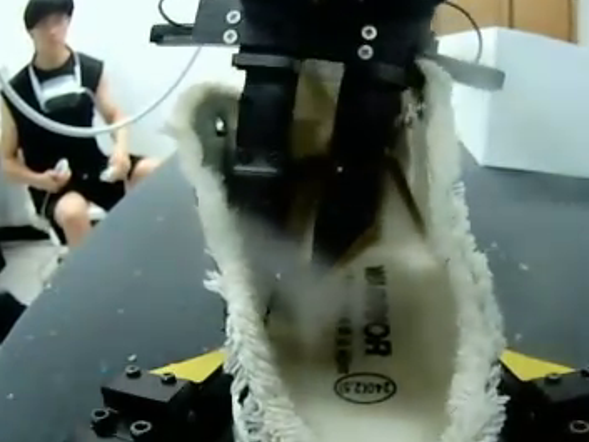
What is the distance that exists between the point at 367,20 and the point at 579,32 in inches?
69.75

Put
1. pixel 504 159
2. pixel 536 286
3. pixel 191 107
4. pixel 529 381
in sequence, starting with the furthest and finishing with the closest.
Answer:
1. pixel 504 159
2. pixel 536 286
3. pixel 191 107
4. pixel 529 381

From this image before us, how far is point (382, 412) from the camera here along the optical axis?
0.275 feet

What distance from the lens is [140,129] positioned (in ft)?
5.408

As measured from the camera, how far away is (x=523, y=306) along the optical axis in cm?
14.0

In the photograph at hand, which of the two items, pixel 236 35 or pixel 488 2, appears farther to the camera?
pixel 488 2

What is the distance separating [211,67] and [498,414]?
5.468 feet

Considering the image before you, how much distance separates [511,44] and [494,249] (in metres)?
0.213

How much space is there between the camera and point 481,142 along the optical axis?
0.318 meters

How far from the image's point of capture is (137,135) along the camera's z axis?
1.665m

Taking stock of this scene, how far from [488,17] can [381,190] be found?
1476mm

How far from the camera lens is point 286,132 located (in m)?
0.129

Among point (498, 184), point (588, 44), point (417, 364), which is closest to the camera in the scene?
point (417, 364)

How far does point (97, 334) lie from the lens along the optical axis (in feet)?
0.482

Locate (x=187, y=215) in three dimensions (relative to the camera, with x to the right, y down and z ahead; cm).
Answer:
(-7.9, -0.4, 25.3)

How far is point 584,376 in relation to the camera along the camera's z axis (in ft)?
0.190

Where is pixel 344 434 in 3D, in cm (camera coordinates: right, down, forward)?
(1.1, 5.5, 7.9)

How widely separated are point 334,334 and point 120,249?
167 mm

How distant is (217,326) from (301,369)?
58 millimetres

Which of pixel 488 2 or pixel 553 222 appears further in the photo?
pixel 488 2

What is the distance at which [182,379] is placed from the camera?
8.1cm

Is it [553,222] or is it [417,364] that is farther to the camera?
[553,222]

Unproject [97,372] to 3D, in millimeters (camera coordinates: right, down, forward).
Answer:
(-88, 63, 125)
